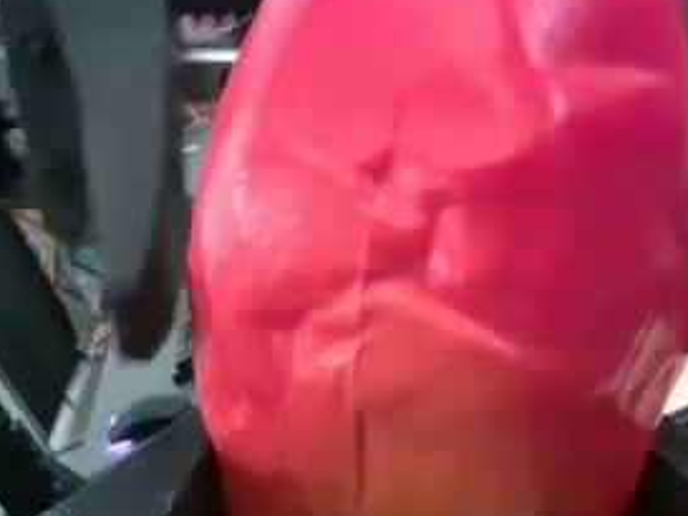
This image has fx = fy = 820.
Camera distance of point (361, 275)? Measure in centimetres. 7.6 centimetres.
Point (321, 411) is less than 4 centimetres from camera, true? No
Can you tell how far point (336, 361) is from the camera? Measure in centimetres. About 7.7 centimetres from the camera.
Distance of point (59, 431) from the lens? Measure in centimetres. Somewhere near 346.8 centimetres.
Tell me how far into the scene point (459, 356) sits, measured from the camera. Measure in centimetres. Approximately 7.5 centimetres.
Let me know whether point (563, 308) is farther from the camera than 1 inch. Yes
